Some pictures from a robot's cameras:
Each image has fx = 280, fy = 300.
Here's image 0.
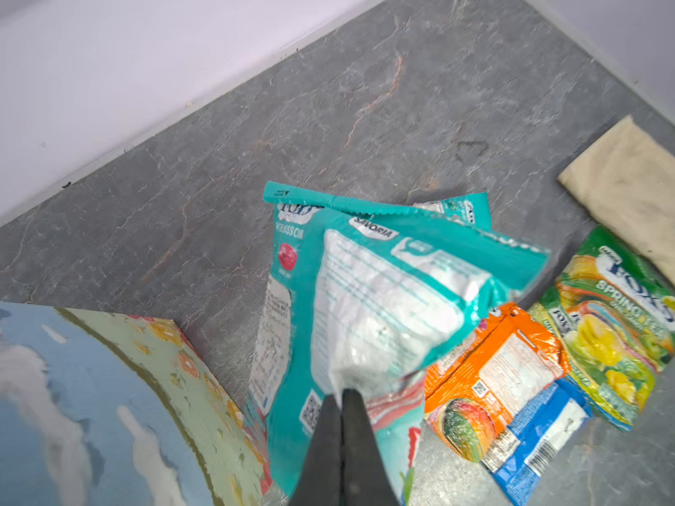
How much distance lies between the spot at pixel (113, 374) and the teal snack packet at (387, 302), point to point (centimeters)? 20.2 centimeters
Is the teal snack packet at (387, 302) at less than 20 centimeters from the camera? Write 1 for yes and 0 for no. 1
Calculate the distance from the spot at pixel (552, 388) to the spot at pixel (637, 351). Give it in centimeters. 8.6 centimeters
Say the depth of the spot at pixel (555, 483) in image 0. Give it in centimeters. 29.0 centimeters
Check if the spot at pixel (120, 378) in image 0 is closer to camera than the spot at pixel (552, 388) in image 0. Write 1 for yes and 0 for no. 1
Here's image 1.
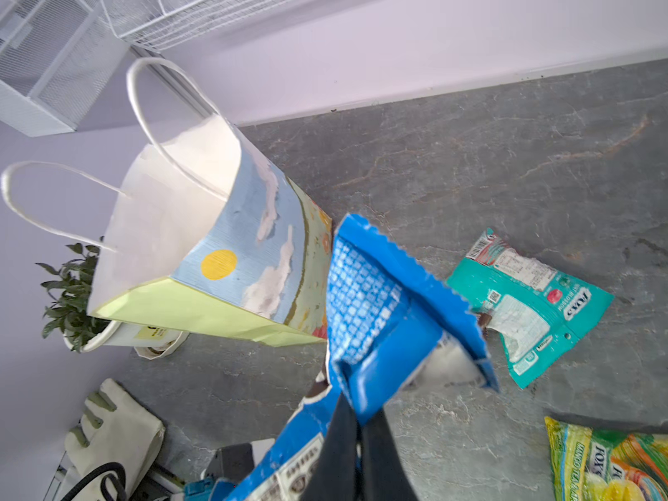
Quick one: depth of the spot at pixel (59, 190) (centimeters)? 58.5 centimeters
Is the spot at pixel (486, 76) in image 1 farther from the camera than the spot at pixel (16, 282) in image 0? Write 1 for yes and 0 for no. 1
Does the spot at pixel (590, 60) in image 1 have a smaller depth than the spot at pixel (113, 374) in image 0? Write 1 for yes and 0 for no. 0
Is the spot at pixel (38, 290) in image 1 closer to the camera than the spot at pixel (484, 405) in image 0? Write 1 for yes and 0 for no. 0
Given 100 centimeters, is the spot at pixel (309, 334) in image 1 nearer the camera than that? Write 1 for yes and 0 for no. 1
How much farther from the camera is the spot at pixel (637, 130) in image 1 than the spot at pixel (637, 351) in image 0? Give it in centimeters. 6.5 centimeters
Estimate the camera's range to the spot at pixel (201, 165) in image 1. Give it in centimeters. 38.6 centimeters
